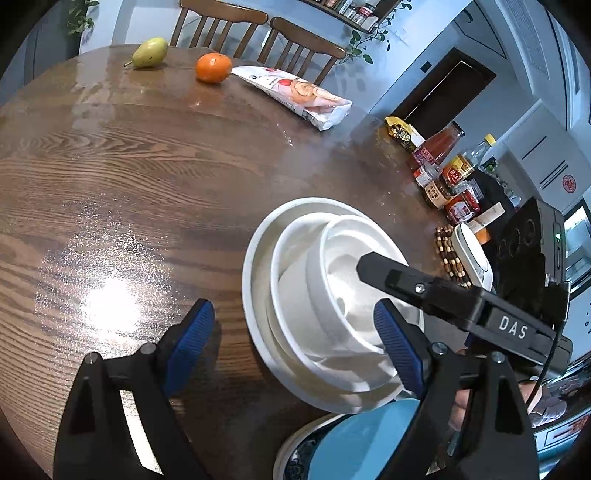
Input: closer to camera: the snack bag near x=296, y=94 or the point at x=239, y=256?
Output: The point at x=239, y=256.
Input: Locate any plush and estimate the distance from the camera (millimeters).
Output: No plush in this image.
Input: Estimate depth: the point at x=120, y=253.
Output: Roughly 118 mm.
